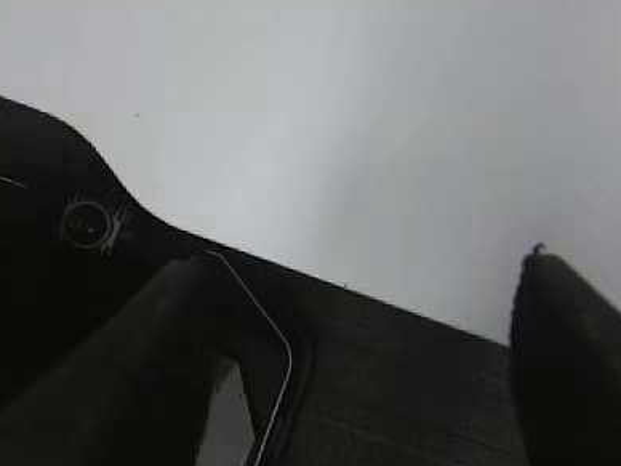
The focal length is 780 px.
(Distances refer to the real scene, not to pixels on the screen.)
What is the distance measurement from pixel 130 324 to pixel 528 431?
0.059 metres

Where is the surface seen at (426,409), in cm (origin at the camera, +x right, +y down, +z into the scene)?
(14.6, 21.9, 100.0)

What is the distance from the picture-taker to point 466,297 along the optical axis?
290 millimetres

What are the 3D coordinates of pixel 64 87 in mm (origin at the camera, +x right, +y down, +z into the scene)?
(-91, -55, 298)

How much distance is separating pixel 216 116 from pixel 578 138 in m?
0.135

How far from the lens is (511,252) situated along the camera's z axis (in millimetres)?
287

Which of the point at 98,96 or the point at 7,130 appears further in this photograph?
the point at 7,130

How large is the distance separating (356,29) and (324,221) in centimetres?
7.3

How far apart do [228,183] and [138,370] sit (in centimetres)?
20.8

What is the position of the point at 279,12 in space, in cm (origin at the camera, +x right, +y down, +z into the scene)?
(-1.2, -8.3, 29.0)

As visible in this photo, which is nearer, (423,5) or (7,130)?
(423,5)

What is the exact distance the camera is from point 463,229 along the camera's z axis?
28.9cm

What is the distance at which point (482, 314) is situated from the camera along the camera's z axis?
0.950ft

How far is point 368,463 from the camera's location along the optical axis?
3.321 ft

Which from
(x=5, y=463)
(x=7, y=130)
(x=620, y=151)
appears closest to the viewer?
(x=5, y=463)

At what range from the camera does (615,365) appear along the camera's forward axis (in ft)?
0.285

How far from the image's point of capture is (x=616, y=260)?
28.4 cm

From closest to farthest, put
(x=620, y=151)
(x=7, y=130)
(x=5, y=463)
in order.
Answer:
(x=5, y=463)
(x=620, y=151)
(x=7, y=130)

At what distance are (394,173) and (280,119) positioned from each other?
47 mm

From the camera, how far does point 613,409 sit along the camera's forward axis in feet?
0.267

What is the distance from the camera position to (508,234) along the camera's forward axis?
0.287 meters

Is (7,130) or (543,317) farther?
(7,130)

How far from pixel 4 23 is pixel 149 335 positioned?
0.241 metres
